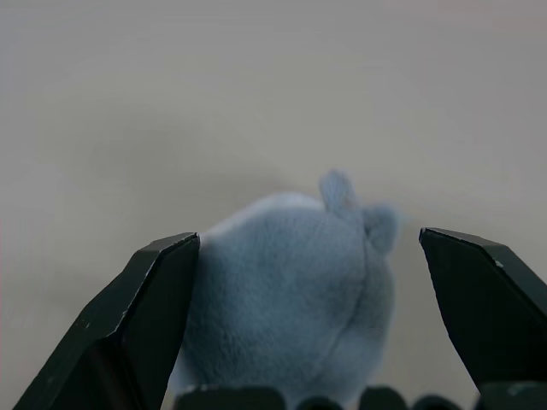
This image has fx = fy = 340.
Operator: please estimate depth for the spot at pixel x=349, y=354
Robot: ~8.9 cm
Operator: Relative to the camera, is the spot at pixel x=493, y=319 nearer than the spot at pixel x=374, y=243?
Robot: yes
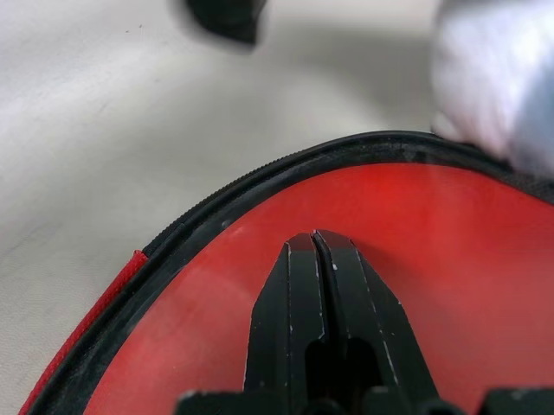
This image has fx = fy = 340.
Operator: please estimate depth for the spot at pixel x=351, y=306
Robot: ~6.6 cm
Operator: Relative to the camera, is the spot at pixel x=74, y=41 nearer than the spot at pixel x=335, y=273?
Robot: no
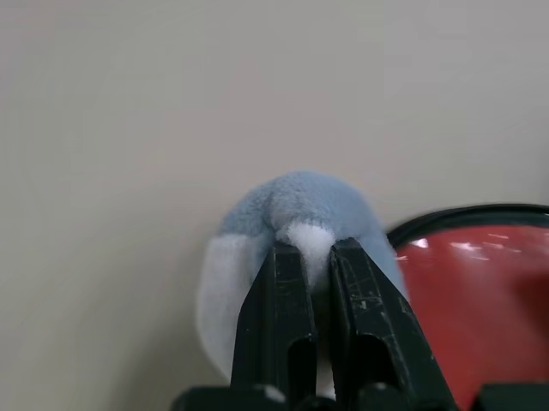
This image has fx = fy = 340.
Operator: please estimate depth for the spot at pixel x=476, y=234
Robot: ~17.7 cm
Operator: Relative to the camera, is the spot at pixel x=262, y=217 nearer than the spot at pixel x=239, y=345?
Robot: no
